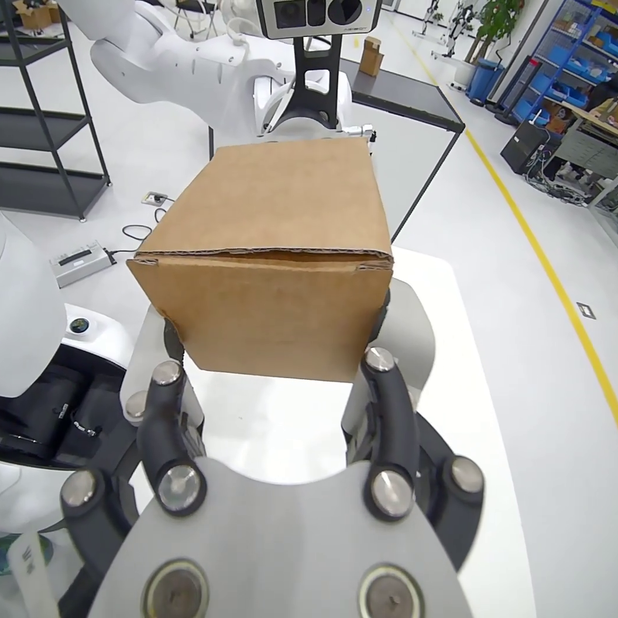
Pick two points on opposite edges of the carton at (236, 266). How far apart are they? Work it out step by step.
Actual span ≈ 8.6 cm
Endpoints: (132, 273), (392, 257)
Apparent span = √((392 − 132)² + (273 − 257)²) = 260 px
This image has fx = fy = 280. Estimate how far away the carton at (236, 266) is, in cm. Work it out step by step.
Depth = focal length × actual span ÷ apparent span = 280 × 8.6 ÷ 260 = 9.3 cm
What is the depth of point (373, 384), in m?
0.08
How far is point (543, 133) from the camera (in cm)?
246.9
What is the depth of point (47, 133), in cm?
99.0
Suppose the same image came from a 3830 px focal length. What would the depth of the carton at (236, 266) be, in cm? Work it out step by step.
Depth = focal length × actual span ÷ apparent span = 3830 × 8.6 ÷ 260 = 126.7 cm
